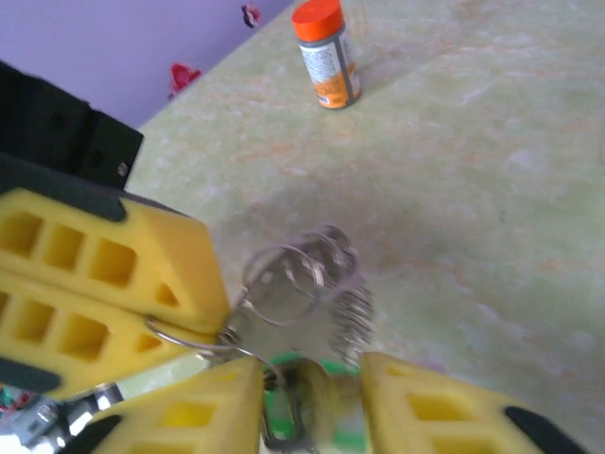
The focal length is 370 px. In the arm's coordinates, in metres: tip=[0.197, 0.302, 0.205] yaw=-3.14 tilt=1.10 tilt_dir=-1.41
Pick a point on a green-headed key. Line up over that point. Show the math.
Green-headed key: at (284, 402)
Where the gripper would land: (316, 375)
Gap right in the picture: about -0.009 m
Gap up in the picture: about -0.005 m
Picture right, in the arm's axes = (cos(yaw), sin(yaw)) = (cos(-3.14), sin(-3.14)) = (-1.000, -0.002)
Picture up, in the arm's axes = (-sin(yaw), cos(yaw)) = (0.002, -1.000)
Move = gap right * picture right + gap up * picture up = -0.009 * (-1.000, -0.002) + (-0.005) * (0.002, -1.000) = (0.009, 0.005) m
Target = tip + move = (0.197, 0.302) + (0.009, 0.005) = (0.206, 0.307) m
Length of the move = sqrt(0.009^2 + 0.005^2) = 0.010 m
Lined up to begin with (within 0.02 m)? 0.010 < 0.02, so yes
